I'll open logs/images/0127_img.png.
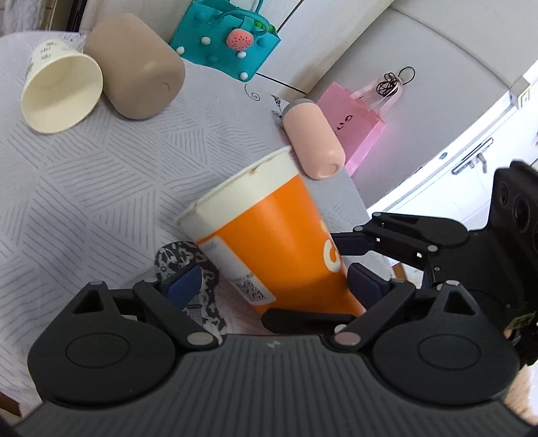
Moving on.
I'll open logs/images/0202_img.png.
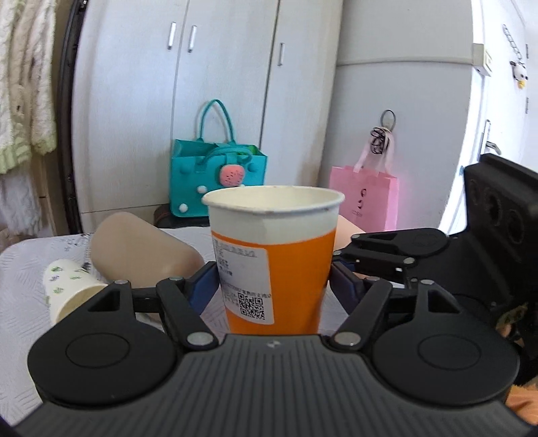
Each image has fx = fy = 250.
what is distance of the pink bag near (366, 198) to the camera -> roughly 855 millimeters
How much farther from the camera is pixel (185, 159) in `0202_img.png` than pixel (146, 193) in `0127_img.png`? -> 454 millimeters
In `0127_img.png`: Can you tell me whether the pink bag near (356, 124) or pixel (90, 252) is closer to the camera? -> pixel (90, 252)
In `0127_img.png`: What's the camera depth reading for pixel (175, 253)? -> roughly 158 millimeters
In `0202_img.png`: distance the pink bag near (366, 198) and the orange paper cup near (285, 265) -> roughly 822 millimeters
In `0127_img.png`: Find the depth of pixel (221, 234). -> roughly 120 millimeters
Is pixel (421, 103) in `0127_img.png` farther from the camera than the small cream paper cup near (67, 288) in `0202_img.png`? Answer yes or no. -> yes
